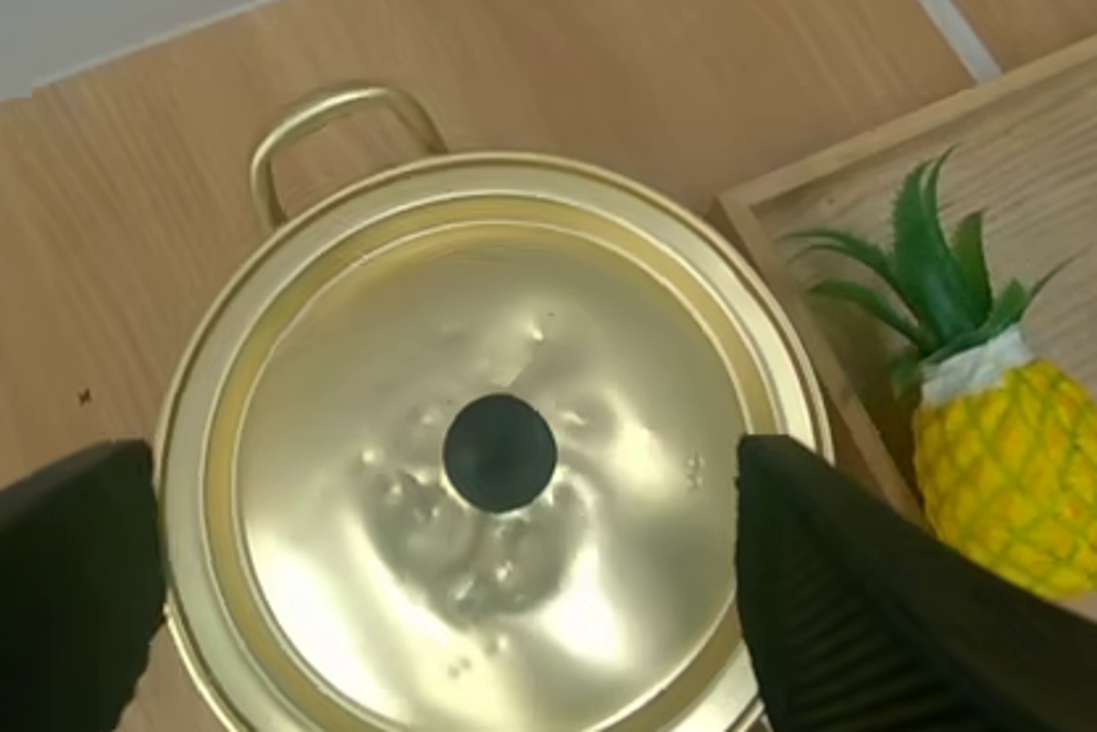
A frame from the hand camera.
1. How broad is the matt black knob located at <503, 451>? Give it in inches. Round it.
1 in.
